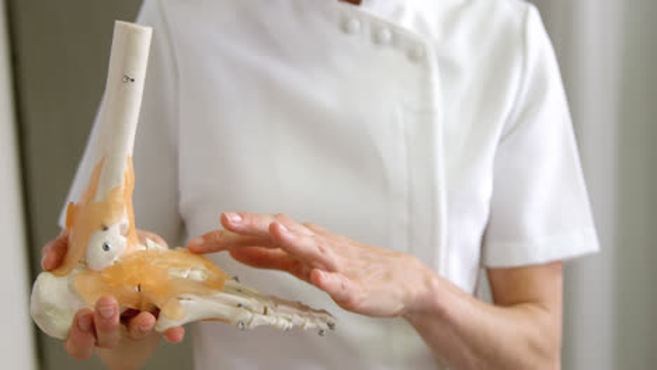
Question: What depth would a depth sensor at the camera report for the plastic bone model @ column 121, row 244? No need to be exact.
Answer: About 81 cm.

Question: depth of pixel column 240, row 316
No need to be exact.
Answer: About 81 cm.

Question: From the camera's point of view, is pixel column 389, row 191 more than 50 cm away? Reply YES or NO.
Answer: YES.

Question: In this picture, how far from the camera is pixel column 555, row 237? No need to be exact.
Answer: About 101 cm.

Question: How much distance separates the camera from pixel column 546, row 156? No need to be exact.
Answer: About 101 cm.

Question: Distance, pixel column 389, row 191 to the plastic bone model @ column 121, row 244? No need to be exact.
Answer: About 28 cm.

